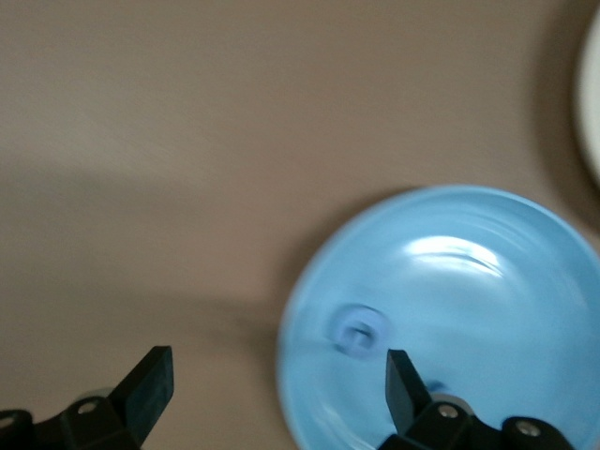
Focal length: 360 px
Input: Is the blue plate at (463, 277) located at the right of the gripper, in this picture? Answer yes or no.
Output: Yes.
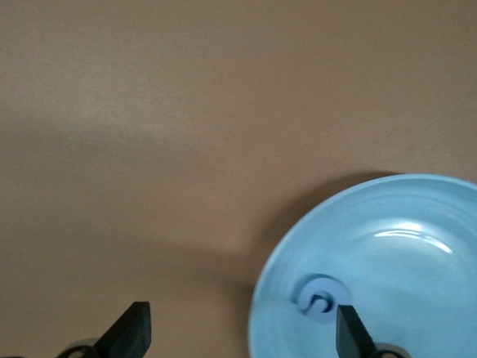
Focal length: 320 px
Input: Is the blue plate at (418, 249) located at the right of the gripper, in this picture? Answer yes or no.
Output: Yes.
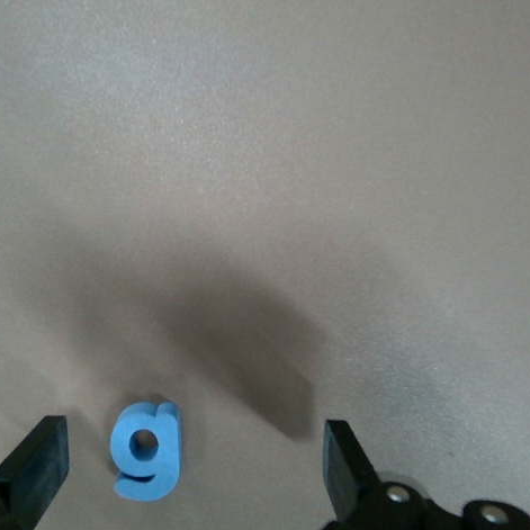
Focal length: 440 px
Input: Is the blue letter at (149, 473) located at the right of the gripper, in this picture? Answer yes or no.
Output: No.
